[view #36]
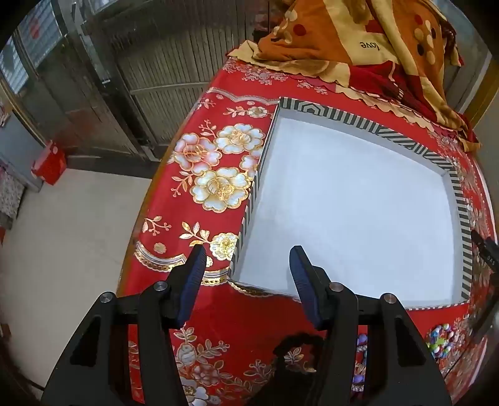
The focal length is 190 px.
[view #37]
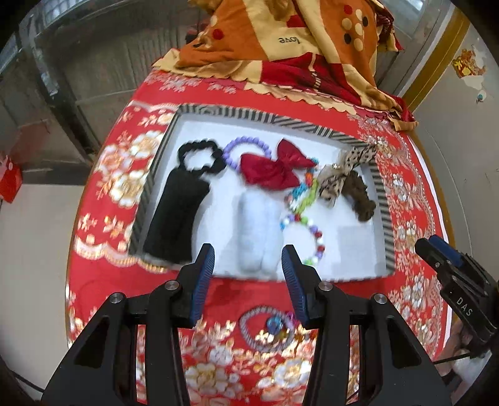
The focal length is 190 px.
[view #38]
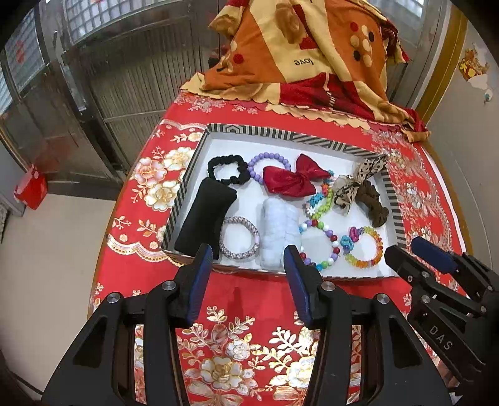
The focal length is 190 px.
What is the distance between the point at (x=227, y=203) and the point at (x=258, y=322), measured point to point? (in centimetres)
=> About 15.3 centimeters, straight-line.
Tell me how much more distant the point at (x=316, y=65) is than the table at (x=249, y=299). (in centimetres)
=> Looks like 19.7 centimeters.
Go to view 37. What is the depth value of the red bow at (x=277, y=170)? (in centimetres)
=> It's roughly 24.1 centimeters from the lens.
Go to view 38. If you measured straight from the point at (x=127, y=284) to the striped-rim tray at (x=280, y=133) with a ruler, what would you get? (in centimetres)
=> 33.3 centimeters
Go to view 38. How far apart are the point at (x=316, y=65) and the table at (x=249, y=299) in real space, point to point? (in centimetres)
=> roughly 56.8 centimeters
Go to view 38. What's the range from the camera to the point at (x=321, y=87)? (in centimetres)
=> Close to 43.6 centimeters.
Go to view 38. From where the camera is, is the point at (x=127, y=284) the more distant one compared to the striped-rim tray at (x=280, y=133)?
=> No.
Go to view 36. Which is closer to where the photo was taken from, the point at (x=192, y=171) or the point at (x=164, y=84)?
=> The point at (x=192, y=171), it seems.
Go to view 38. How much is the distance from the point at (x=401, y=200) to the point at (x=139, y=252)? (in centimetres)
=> Somewhere around 46.8 centimeters.
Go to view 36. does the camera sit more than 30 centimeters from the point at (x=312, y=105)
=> No.
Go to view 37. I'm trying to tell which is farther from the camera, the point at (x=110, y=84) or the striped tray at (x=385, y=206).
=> It would be the point at (x=110, y=84).
